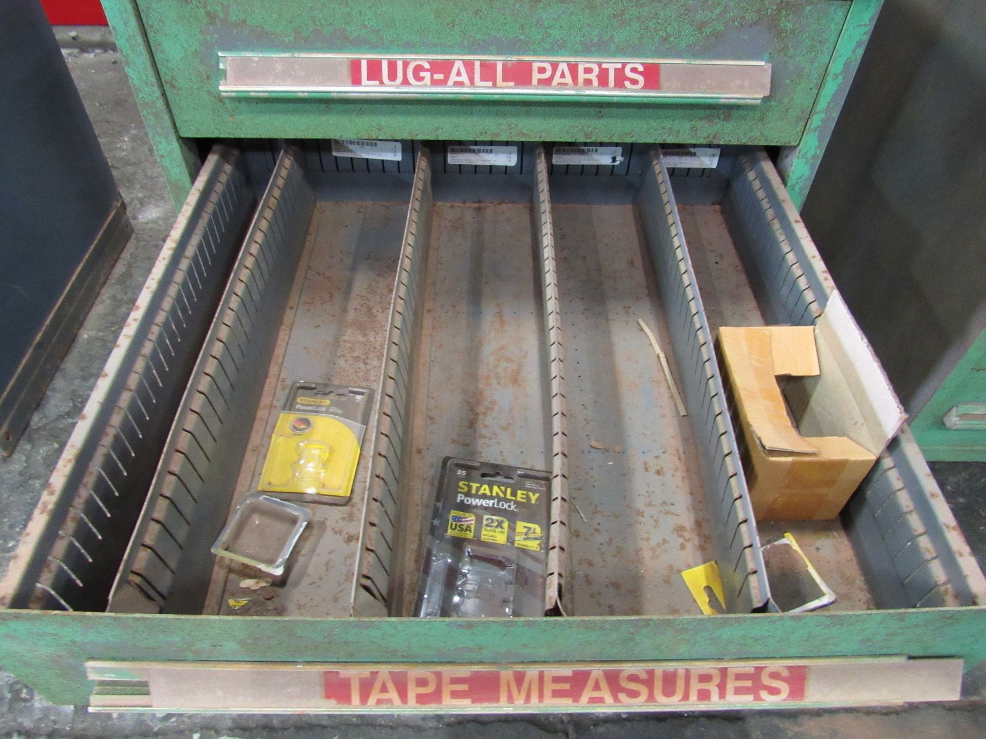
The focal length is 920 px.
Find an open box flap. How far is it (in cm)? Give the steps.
Location: (848, 385)
Edge pixels: (828, 298), (874, 454)
Size in the image = √((874 - 828)² + (454 - 298)²) = 163 px
Actual size ≈ 14.3 cm
Distance from the camera = focal length · actual size / size in the image = 920 · 14.3 / 163 = 80.7 cm
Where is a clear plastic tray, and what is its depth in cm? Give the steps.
Location: (262, 532)
Edge pixels: (213, 553), (310, 511)
Size in the image = √((310 - 213)² + (553 - 511)²) = 106 px
Actual size ≈ 9.5 cm
Distance from the camera = focal length · actual size / size in the image = 920 · 9.5 / 106 = 82.5 cm
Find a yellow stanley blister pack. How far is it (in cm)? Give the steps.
Location: (318, 443)
Edge pixels: (295, 492), (343, 385)
Size in the image = √((343 - 295)² + (492 - 385)²) = 117 px
Actual size ≈ 11.2 cm
Distance from the camera = focal length · actual size / size in the image = 920 · 11.2 / 117 = 88.1 cm
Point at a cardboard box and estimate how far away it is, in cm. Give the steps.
Location: (808, 411)
Edge pixels: (801, 326), (813, 517)
Size in the image = √((813 - 801)² + (517 - 326)²) = 191 px
Actual size ≈ 17.1 cm
Distance from the camera = focal length · actual size / size in the image = 920 · 17.1 / 191 = 82.4 cm
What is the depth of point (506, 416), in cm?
92.1
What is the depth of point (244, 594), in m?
0.796
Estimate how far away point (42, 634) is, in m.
0.631
